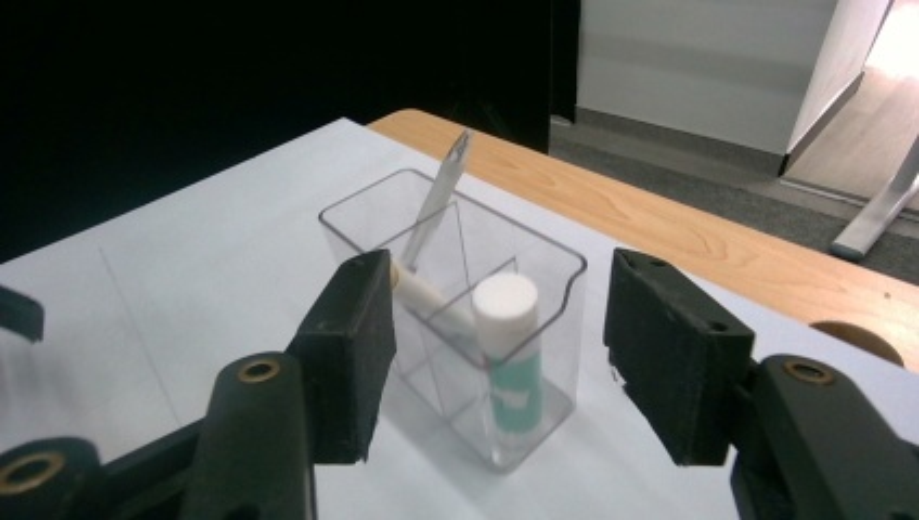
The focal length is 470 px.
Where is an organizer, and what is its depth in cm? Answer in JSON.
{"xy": [501, 395], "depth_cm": 18.4}
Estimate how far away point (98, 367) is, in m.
0.32
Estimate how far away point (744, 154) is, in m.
1.43
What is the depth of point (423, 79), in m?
1.42
